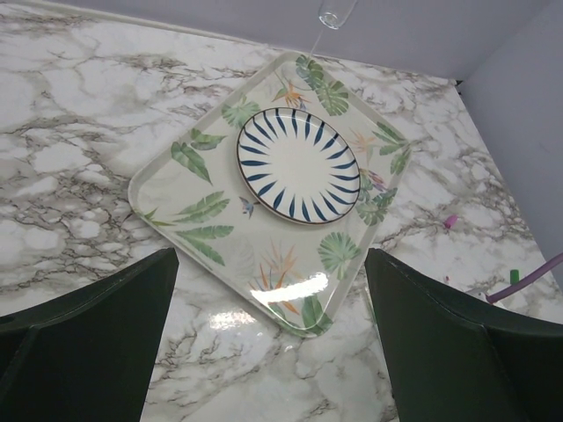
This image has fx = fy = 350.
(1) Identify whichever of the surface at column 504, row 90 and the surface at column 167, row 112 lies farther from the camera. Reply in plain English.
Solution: The surface at column 504, row 90 is further.
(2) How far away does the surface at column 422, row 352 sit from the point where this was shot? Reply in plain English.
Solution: Maybe 8.9 cm.
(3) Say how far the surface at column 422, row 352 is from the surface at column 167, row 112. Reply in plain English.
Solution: 48.6 cm or so.
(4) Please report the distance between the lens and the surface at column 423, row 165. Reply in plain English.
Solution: It's about 67.0 cm away.
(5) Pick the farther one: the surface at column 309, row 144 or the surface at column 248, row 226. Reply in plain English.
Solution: The surface at column 309, row 144, by depth.
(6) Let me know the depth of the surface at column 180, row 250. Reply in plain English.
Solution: Around 41.6 cm.
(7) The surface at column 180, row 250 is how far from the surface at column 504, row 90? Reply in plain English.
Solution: Approximately 83.1 cm.
